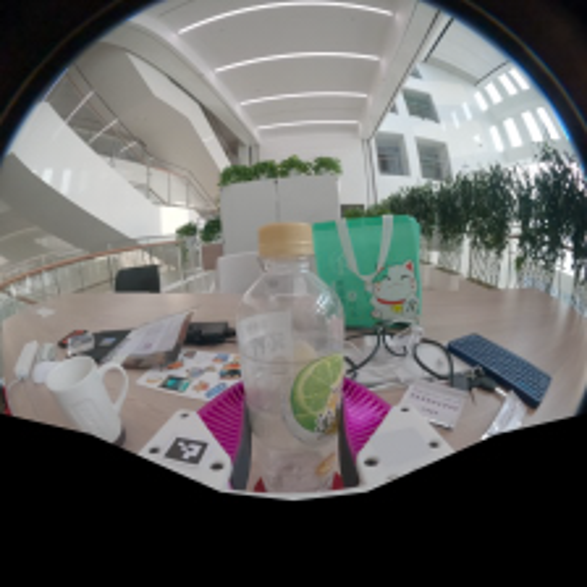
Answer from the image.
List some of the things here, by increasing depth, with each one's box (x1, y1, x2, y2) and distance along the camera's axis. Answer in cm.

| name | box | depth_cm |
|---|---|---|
| white paper card | [401, 380, 466, 430] | 22.8 |
| sticker sheet | [136, 349, 241, 401] | 36.9 |
| green tote bag | [312, 215, 422, 328] | 46.6 |
| black power adapter | [183, 322, 236, 346] | 48.4 |
| white chair | [218, 252, 262, 294] | 99.5 |
| black chair | [115, 265, 160, 294] | 138.4 |
| green potted plant | [435, 176, 472, 273] | 239.5 |
| green potted plant | [312, 157, 343, 176] | 265.5 |
| green potted plant | [278, 155, 312, 178] | 270.1 |
| green potted plant | [252, 160, 278, 181] | 272.0 |
| green potted plant | [218, 165, 254, 186] | 273.9 |
| green potted plant | [202, 218, 223, 244] | 307.9 |
| green potted plant | [176, 220, 199, 262] | 309.1 |

